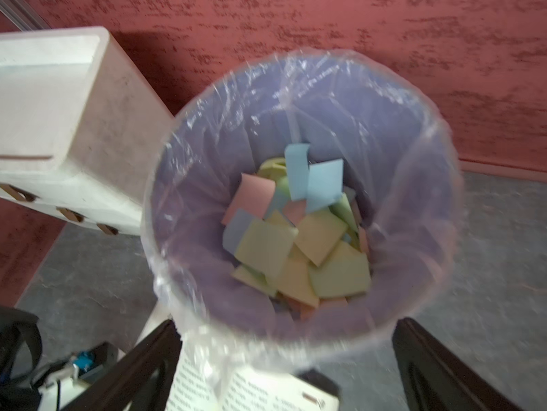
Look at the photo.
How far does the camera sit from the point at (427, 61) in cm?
31.3

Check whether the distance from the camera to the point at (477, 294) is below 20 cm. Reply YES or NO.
NO

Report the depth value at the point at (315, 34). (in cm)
32.8

